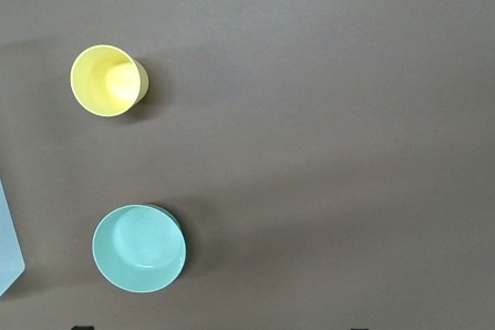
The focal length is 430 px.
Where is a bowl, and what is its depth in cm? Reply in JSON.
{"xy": [140, 249], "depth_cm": 59.3}
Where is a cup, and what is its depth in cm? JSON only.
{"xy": [106, 81], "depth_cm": 54.3}
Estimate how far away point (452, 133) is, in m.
0.558
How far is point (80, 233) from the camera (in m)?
0.591
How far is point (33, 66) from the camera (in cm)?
54.3
